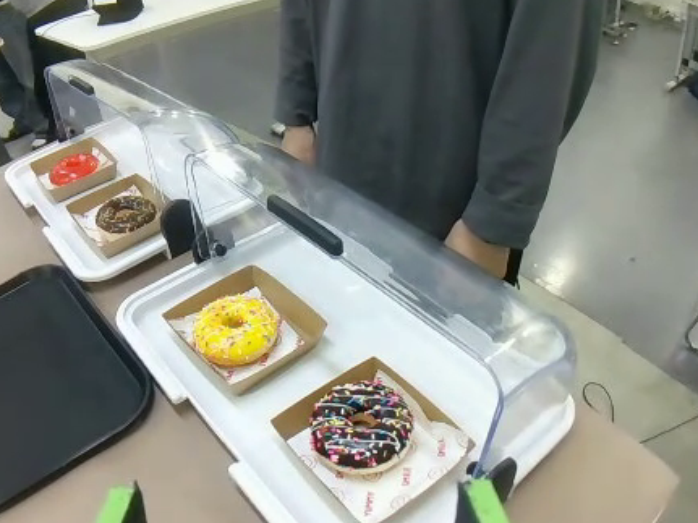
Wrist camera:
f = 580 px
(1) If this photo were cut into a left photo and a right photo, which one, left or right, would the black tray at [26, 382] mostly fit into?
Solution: left
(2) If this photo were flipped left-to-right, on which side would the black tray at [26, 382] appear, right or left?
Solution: right
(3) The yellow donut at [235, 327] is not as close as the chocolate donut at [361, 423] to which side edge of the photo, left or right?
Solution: right
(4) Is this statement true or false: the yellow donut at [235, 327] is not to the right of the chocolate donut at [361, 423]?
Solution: true
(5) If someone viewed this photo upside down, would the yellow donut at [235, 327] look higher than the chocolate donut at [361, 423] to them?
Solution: no
